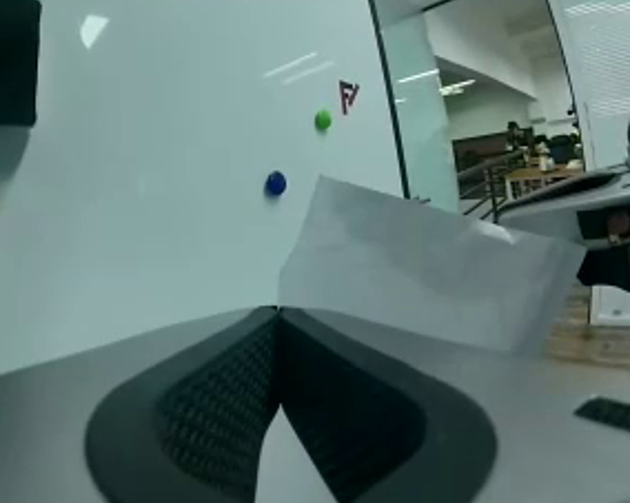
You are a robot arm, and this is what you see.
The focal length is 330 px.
Is it more than 0.87 m from the camera to pixel x=227, y=253? Nope.
What's the camera depth reading for pixel x=500, y=63? ~2.205 m.
How far off is pixel x=80, y=235 from whoever took this picture? ~0.253 m.
Estimate how far pixel x=80, y=235 lies from pixel x=500, y=63 in the physical scene. ~2.948 m.
Would pixel x=69, y=173 be farther from the viewpoint than pixel x=258, y=1? Nope.
Let me know the depth of pixel x=116, y=29. ~0.236 m.
Are the camera and pixel x=185, y=60 separated by more than 0.1 m? Yep.
